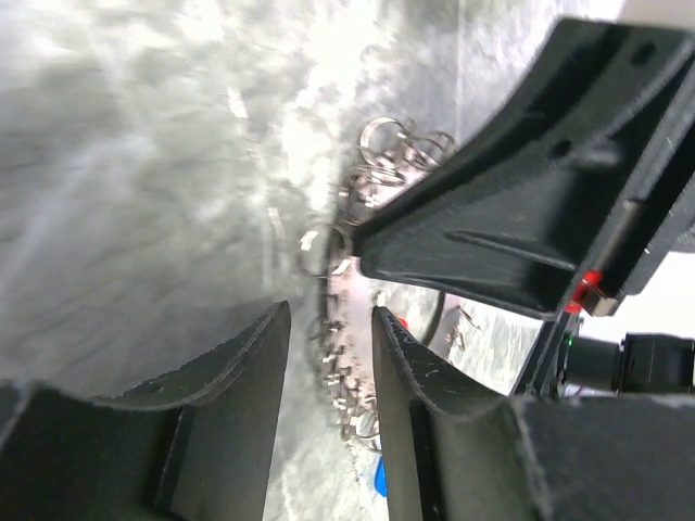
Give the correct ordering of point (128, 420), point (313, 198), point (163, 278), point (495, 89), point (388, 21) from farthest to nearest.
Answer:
point (495, 89) → point (388, 21) → point (313, 198) → point (163, 278) → point (128, 420)

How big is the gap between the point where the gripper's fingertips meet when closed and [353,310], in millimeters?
46

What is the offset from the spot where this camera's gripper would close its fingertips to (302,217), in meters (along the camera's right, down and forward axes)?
(-0.011, -0.035, 0.015)

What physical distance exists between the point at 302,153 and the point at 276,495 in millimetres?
134

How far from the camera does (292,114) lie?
15.6 centimetres

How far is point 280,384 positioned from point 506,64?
30.5 centimetres

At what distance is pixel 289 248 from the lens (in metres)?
0.161

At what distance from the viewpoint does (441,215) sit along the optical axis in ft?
0.486

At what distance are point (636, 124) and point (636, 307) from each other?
75.2cm

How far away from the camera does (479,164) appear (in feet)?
0.539

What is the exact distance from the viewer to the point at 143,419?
46 millimetres

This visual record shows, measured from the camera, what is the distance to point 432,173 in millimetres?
168

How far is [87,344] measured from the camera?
0.353 ft

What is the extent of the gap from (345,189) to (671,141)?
11.4 centimetres

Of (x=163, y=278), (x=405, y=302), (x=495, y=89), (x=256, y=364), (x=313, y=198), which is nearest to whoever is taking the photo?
(x=256, y=364)

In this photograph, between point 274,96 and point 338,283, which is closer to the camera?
point 274,96

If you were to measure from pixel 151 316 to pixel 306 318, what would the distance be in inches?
2.55

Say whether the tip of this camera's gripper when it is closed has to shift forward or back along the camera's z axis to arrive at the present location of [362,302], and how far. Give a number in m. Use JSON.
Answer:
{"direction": "forward", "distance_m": 0.050}

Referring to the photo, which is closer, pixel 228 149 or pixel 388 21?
pixel 228 149

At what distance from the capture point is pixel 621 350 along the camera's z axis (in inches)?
19.22

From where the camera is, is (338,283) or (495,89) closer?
(338,283)

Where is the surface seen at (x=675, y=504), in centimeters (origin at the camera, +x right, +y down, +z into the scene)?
(2.2, 1.6, 2.9)

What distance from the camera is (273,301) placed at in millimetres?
157

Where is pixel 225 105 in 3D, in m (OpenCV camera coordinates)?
(-0.038, -0.050, 0.133)

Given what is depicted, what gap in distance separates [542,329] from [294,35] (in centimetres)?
44.3

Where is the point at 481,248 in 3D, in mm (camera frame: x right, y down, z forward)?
(50, -6, 156)

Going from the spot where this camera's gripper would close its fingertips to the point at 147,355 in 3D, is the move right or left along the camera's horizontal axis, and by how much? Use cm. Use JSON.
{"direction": "left", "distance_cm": 5.1}
